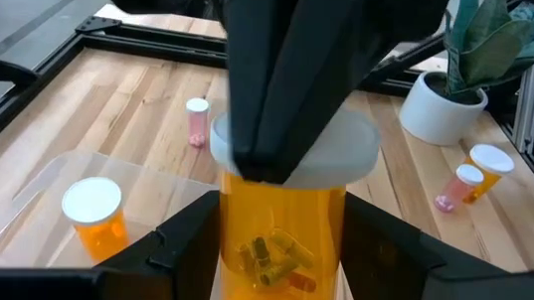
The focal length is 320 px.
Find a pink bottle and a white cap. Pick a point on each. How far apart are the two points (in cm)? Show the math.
Pink bottle: at (467, 177), depth: about 34.9 cm
White cap: at (92, 197), depth: about 26.0 cm
Difference across the image: about 36.5 cm
Depth difference = 34.9 - 26.0 = 8.9 cm
Total distance = sqrt(difference across the image^2 + depth difference^2) = sqrt(36.5^2 + 8.9^2) = 37.6 cm
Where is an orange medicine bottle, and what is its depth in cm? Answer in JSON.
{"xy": [280, 219], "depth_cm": 8.3}
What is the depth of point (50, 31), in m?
2.199
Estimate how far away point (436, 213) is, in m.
0.380
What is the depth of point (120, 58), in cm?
54.1
